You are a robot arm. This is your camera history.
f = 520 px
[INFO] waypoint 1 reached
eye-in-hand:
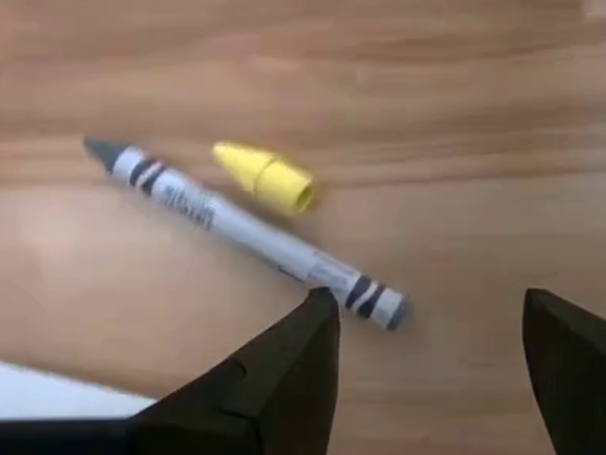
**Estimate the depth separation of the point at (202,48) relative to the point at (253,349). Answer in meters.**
0.053 metres

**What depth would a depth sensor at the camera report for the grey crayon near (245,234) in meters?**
0.129 metres

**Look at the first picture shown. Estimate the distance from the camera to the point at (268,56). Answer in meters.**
0.125 metres

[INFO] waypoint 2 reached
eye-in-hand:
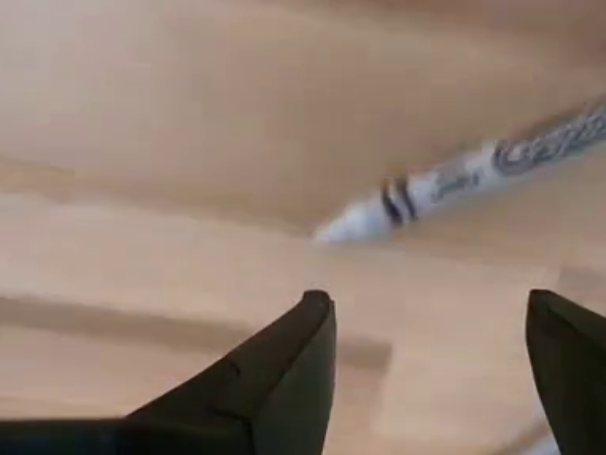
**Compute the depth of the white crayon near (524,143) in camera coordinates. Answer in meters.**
0.109 metres

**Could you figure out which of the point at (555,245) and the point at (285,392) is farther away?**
the point at (555,245)

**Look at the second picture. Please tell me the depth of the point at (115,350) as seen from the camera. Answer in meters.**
0.166 metres

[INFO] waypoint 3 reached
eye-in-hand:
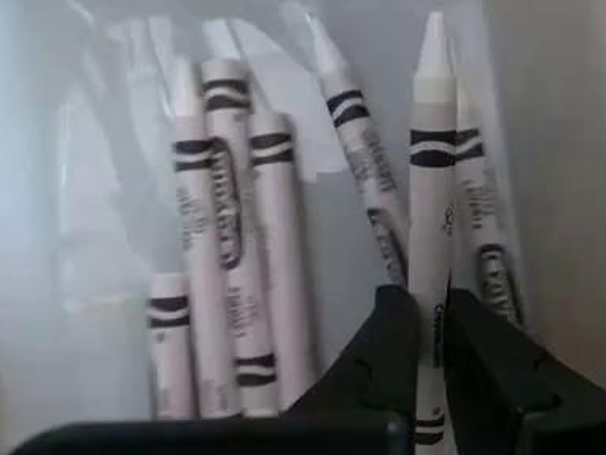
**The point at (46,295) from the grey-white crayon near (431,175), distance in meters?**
0.089 metres

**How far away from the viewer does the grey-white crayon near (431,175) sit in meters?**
0.097 metres

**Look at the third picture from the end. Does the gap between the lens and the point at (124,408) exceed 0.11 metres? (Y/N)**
Y

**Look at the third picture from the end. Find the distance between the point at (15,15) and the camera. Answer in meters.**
0.149 metres

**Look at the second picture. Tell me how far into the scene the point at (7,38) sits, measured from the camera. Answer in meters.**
0.111 metres

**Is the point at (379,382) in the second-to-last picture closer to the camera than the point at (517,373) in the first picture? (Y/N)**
N

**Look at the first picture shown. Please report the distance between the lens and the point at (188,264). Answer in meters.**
0.142 metres

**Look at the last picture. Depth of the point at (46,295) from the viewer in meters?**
0.125 metres

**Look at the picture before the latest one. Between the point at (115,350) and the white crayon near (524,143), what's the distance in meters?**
0.132 metres

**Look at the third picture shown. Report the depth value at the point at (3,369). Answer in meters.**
0.125 metres

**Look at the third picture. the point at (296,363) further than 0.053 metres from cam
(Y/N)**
Y

